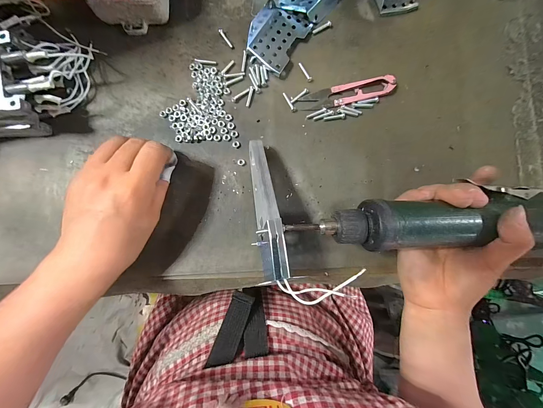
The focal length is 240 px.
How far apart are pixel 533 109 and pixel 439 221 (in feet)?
0.720

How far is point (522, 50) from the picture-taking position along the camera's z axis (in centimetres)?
26.8

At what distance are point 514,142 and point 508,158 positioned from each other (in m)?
0.018

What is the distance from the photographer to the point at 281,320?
11.05 inches

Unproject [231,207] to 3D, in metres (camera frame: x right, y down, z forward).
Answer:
(-0.042, 0.003, 0.248)

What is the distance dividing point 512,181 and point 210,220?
1.092ft

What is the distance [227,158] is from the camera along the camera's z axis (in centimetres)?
25.0

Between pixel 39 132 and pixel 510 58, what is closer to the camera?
pixel 39 132

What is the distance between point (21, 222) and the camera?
242mm

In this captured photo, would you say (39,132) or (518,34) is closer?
(39,132)

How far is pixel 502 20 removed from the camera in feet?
0.892

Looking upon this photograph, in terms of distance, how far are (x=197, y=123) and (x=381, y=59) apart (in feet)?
0.712

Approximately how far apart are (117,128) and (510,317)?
1.563 metres

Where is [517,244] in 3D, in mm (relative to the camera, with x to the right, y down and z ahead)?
(186, 31, 178)

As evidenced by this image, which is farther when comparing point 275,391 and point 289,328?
point 289,328

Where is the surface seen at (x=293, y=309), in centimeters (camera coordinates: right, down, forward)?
(2.8, 13.6, 30.4)

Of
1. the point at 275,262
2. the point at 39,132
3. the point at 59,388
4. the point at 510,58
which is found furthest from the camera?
the point at 59,388

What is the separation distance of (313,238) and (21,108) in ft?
0.936

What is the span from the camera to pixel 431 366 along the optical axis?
0.217 m

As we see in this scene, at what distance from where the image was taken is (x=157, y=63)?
25.5 centimetres

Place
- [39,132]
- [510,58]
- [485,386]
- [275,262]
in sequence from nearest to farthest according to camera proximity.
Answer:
[275,262] → [39,132] → [510,58] → [485,386]

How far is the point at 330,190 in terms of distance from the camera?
25.0 centimetres

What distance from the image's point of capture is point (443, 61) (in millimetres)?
266
